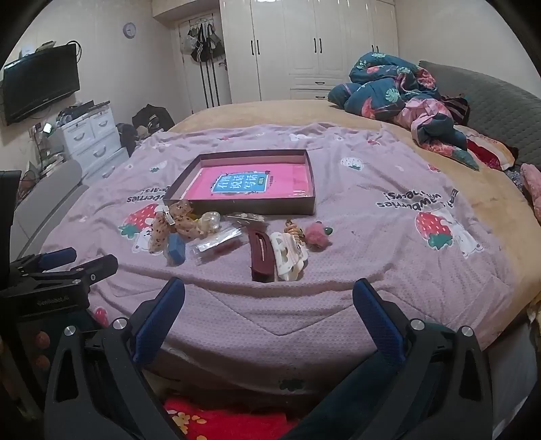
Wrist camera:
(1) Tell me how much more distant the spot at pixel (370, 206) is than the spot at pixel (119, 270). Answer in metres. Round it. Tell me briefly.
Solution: My estimate is 0.09 metres.
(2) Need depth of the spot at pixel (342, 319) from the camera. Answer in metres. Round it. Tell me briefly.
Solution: 0.22 metres, roughly.
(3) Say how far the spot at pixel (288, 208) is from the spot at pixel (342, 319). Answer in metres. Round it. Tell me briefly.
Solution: Just about 0.21 metres.
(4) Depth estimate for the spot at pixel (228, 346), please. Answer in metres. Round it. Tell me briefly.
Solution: Somewhere near 0.21 metres.
